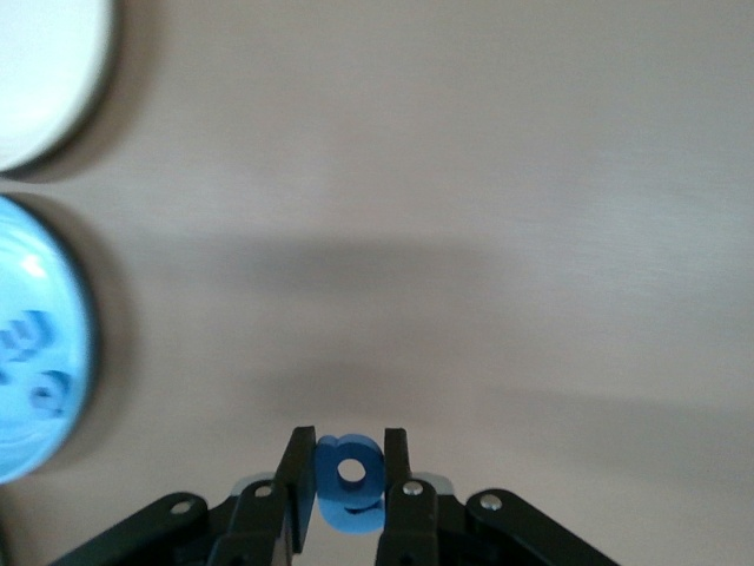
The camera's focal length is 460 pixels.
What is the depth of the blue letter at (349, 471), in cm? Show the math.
True size ≈ 3.0 cm
Edges: (349, 434), (349, 533)
Size in pixels = 533 - 434 = 99 px
Distance = focal length × true size / size in pixels = 460 × 3.0 / 99 = 13.9 cm
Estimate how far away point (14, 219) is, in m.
0.286
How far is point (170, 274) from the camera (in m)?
0.277
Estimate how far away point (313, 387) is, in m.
0.265
